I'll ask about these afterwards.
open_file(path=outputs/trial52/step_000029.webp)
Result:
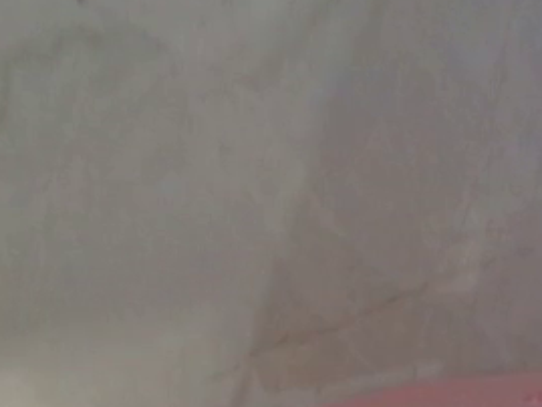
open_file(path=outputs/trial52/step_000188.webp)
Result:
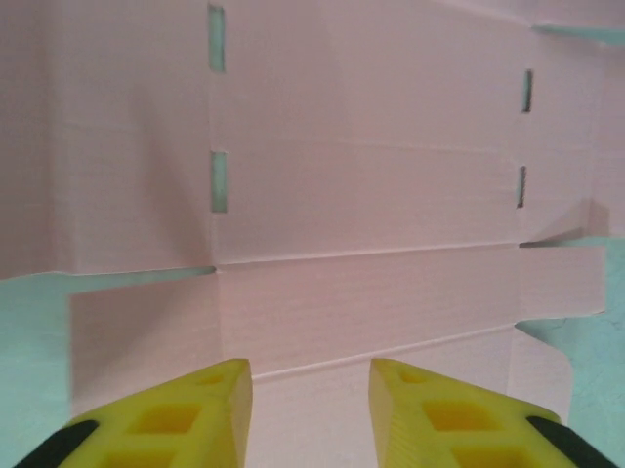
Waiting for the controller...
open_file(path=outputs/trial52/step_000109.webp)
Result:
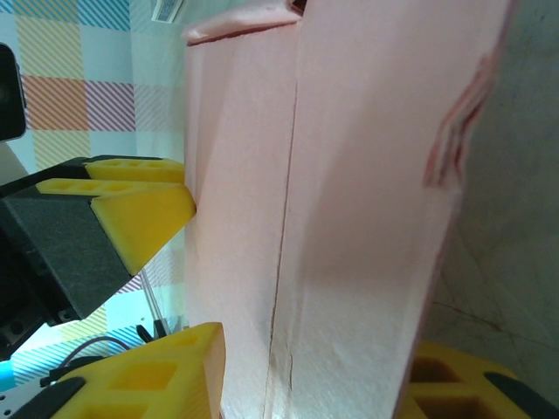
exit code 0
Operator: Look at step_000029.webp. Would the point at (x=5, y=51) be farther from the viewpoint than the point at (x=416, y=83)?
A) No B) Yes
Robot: A
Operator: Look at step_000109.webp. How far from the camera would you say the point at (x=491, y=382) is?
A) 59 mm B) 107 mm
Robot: A
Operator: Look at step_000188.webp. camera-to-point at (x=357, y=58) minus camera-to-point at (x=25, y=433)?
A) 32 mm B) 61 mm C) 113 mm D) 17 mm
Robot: A
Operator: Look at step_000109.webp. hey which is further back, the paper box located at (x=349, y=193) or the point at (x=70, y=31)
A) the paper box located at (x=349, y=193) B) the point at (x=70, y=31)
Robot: B
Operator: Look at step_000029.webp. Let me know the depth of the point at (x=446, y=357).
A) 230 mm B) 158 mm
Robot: B
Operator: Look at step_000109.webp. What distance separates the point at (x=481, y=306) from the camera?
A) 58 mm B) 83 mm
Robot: B
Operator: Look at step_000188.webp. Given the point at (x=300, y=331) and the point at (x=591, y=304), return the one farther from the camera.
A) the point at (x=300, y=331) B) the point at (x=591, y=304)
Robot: B
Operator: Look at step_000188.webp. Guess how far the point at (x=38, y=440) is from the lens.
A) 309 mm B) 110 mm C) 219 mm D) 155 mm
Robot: B
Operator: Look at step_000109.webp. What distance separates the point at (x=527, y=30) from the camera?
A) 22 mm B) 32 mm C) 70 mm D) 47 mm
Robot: C
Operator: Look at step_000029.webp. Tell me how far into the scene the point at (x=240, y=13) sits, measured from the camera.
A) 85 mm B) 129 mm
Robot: B
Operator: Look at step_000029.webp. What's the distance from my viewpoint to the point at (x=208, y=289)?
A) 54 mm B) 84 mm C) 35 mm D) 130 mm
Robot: D
